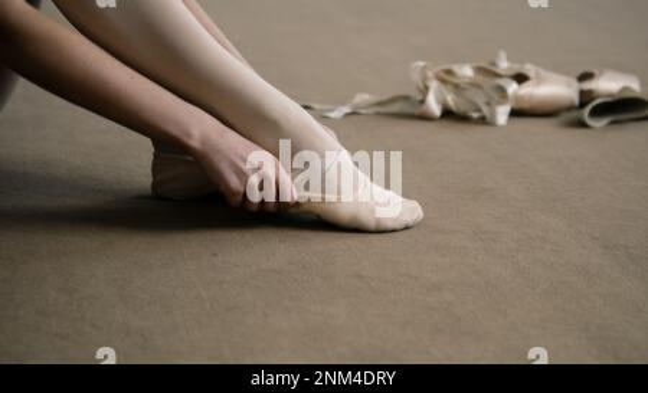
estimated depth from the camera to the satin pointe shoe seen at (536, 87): 2.2 meters.
